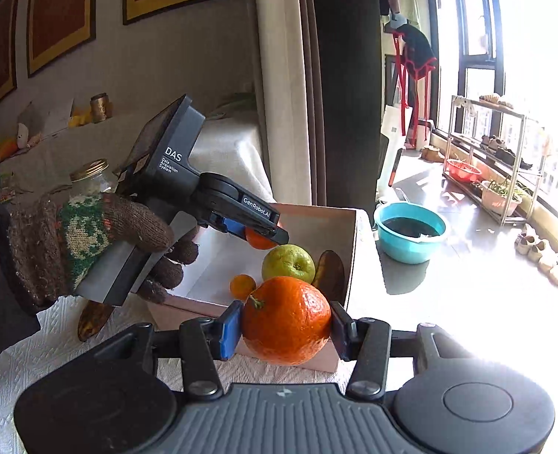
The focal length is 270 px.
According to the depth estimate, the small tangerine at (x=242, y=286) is 29.7 centimeters from the camera.
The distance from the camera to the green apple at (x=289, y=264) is 27.7 centimeters.
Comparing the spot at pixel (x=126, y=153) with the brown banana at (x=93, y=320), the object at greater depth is the spot at pixel (x=126, y=153).
